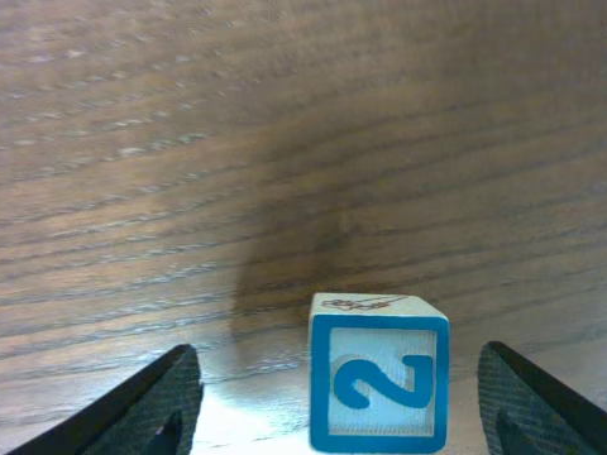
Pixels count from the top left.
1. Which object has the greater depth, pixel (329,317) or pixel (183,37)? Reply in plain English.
Measured from the camera, the farther of pixel (329,317) and pixel (183,37) is pixel (183,37).
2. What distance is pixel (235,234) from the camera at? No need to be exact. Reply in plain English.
Seen from the camera, pixel (235,234) lies at a depth of 12 cm.
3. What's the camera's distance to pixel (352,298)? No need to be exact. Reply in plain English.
Looking through the camera, pixel (352,298) is about 11 cm away.
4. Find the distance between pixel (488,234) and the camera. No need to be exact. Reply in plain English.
Seen from the camera, pixel (488,234) lies at a depth of 12 cm.
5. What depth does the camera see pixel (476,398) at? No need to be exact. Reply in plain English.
Pixel (476,398) lies at roughly 11 cm from the camera.
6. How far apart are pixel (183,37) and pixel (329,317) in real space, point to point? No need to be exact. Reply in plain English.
A string stretched from pixel (183,37) to pixel (329,317) would measure 9 cm.
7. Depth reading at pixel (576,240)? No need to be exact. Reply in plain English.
Relative to the camera, pixel (576,240) sits at a depth of 11 cm.
